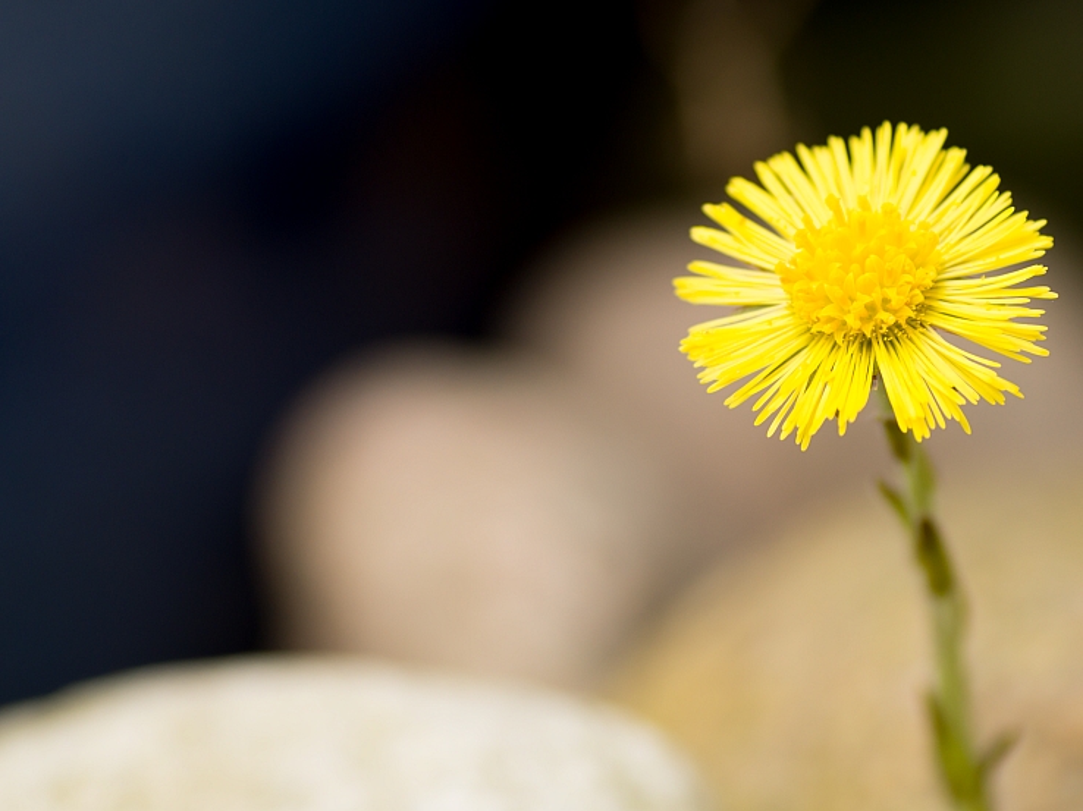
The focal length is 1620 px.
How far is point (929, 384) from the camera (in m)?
0.112
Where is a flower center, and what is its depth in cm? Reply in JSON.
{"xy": [860, 272], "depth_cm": 11.3}
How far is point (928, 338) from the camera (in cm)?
11.5
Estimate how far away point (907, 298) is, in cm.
11.5
